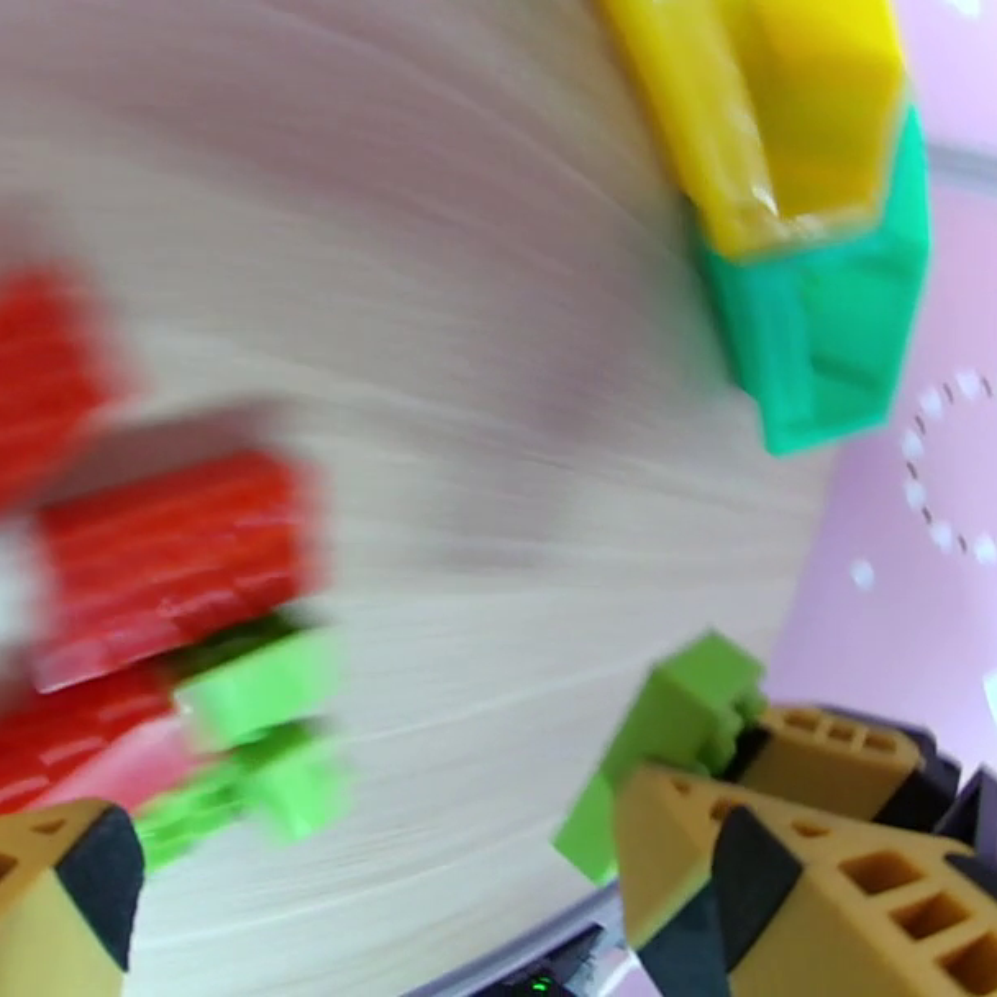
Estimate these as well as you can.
From the camera's view, which way should the gripper move to get away from the red lego located at [172, 558]: left or right?
1. left
2. right
Answer: 2
Should a person facing the camera turn right to look at the green brick located at [263, 673]?
1. yes
2. no
Answer: 1
Which sideways error, left or right from the camera's view, does the gripper have when the red lego located at [172, 558] is the reference?
1. right
2. left
Answer: 1
